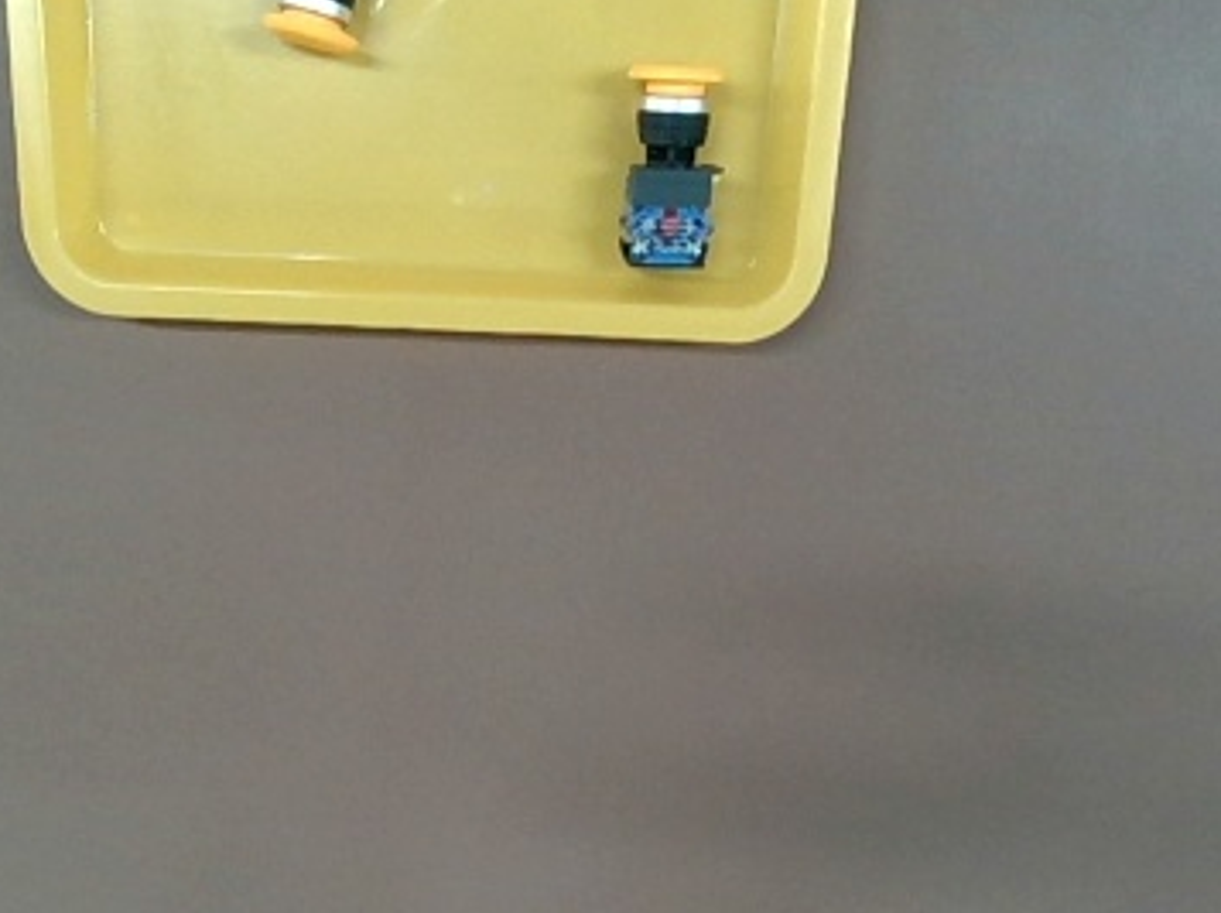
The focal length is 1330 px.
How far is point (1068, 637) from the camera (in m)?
0.633
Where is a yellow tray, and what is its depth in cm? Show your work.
Position in the image: (217, 172)
Edge pixels: (15, 70), (846, 70)
Size in the image = 846 − 15 = 831 px
Physical size ≈ 33.4 cm
Depth = focal length × physical size ÷ size in the image = 1330 × 33.4 ÷ 831 = 53.5 cm
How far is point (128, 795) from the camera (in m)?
0.651
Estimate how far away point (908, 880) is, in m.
0.672
